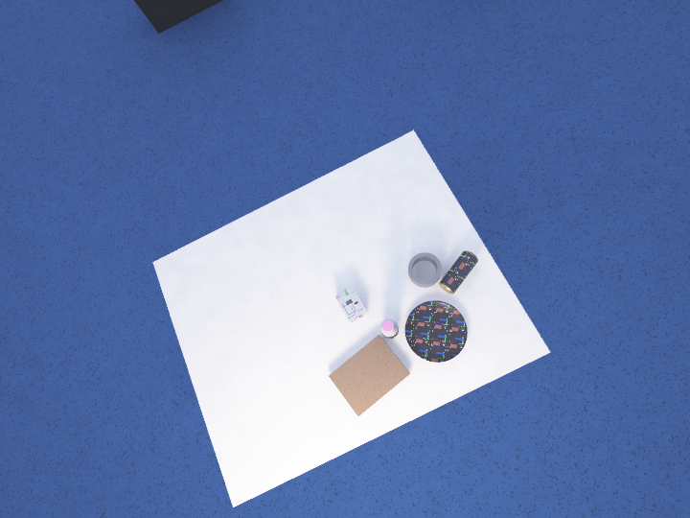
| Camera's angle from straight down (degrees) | 17 |
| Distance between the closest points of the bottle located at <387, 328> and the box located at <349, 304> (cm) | 6.3 |
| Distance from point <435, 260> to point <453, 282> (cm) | 8.6 |
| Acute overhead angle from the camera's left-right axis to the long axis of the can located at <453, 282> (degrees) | 51 |
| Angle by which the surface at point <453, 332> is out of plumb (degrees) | 88 |
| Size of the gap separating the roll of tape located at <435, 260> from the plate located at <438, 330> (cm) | 4.5 |
